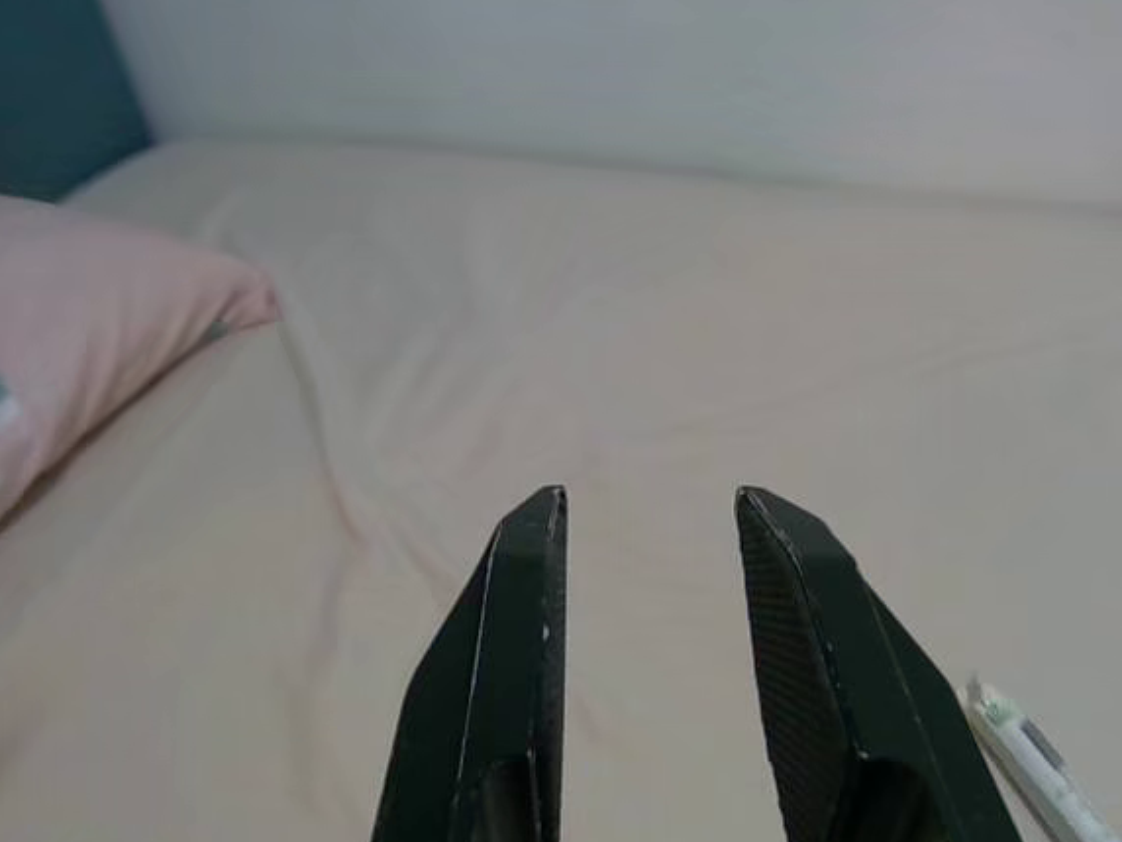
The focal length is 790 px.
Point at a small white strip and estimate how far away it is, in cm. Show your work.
Position in the image: (1040, 782)
Edges: (1029, 807), (1069, 777)
Span in the image = sqrt((1069 - 1029)^2 + (807 - 777)^2) = 50 px
True span ≈ 2.4 cm
Depth = focal length * true span / span in the image = 790 * 2.4 / 50 = 37.9 cm
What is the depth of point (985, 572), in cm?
48.0
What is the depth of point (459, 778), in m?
0.066
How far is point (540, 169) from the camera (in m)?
0.916
